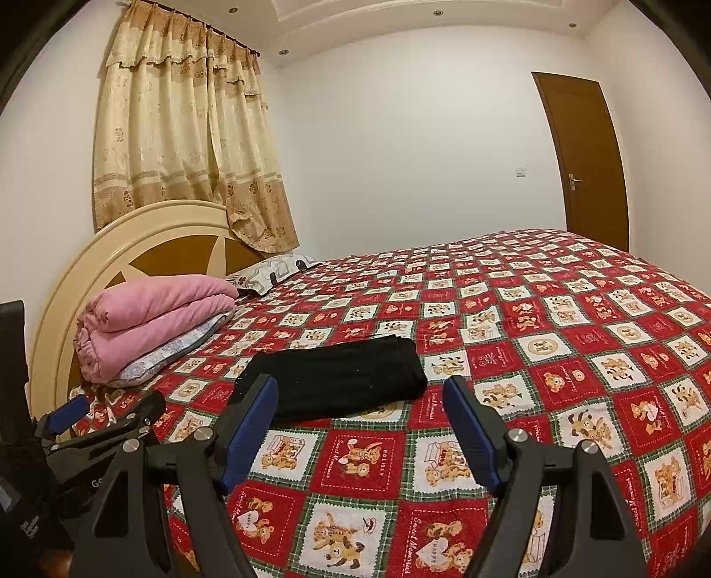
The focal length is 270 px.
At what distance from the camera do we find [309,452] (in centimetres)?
29.3

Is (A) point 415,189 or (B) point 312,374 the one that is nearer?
(B) point 312,374

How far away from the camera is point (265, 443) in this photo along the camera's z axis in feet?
1.038

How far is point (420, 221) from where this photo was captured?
2264 millimetres

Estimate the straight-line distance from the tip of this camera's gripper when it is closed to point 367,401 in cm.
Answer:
23.2

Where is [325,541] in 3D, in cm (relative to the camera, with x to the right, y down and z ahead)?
(-3.1, 21.8, 18.3)

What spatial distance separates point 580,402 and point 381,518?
0.265m

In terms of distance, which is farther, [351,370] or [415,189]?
[415,189]

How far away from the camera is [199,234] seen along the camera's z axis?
3.904ft

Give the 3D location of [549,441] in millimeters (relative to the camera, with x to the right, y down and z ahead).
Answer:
(205, 144, 213)

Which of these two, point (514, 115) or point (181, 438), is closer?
point (181, 438)

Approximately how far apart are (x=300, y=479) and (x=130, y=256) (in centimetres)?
109.3

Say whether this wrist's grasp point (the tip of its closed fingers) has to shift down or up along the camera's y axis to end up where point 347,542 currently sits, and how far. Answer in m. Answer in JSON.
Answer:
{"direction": "down", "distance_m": 0.176}

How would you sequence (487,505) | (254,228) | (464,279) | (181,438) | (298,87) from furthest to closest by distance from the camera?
(298,87) → (254,228) → (464,279) → (181,438) → (487,505)

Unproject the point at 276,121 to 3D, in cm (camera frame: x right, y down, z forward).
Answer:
(-77.6, -176.2, 207.3)

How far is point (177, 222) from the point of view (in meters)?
1.044

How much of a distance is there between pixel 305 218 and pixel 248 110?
3.737 ft

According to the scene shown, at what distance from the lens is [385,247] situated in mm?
2408

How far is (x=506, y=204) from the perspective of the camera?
204.8 centimetres

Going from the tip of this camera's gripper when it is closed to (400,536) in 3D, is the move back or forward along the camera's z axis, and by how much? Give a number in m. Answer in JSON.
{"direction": "forward", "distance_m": 0.047}

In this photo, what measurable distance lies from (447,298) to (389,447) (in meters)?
0.502

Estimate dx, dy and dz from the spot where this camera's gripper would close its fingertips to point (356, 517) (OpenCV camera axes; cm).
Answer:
(-0.2, 16.3, 7.5)

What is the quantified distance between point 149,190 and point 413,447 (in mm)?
1386

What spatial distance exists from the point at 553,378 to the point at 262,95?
2.490 metres

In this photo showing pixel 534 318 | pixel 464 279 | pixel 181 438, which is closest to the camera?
pixel 181 438

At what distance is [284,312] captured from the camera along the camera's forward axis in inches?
32.44

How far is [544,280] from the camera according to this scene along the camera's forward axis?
61.0 cm
